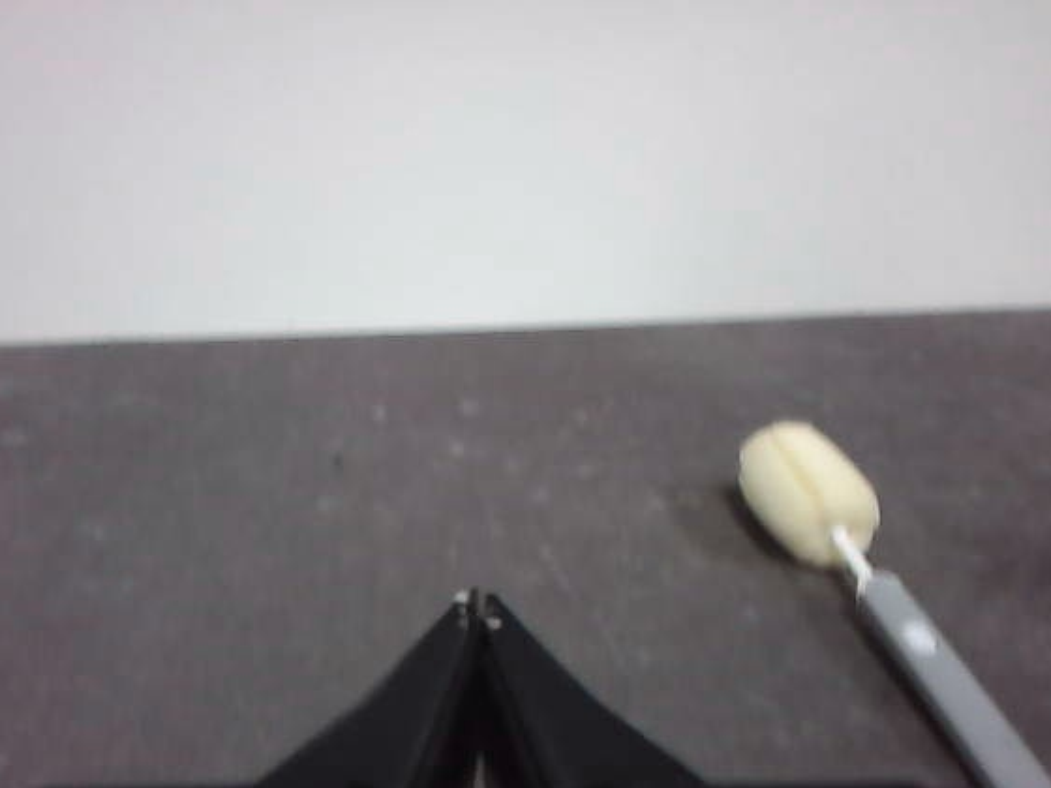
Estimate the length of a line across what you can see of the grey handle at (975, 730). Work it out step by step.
True size: about 1.9 cm
Opposite edges: (955, 745), (1000, 713)
Size in the image = sqrt((1000 - 955)^2 + (745 - 713)^2) = 55 px
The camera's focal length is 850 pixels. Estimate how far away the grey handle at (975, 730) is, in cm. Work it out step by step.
Depth = focal length * true size / size in the image = 850 * 1.9 / 55 = 29.4 cm
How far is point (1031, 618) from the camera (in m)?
0.380
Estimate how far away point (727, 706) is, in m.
0.326
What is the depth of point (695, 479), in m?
0.504
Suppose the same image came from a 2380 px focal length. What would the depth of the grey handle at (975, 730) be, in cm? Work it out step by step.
Depth = focal length * true size / size in the image = 2380 * 1.9 / 55 = 82.2 cm
